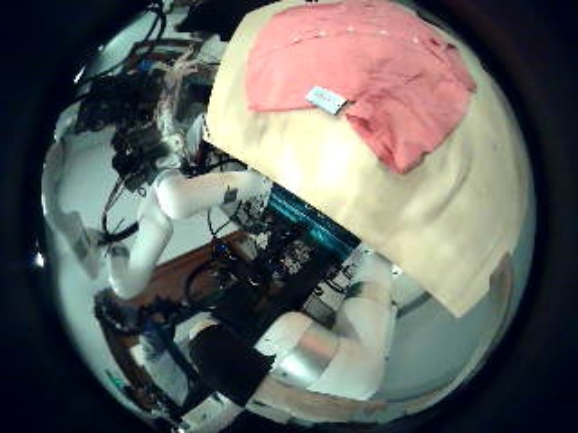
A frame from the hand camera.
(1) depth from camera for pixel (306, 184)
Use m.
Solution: 0.331 m
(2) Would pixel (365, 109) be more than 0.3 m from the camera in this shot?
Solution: nope
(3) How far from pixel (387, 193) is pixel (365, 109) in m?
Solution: 0.161 m
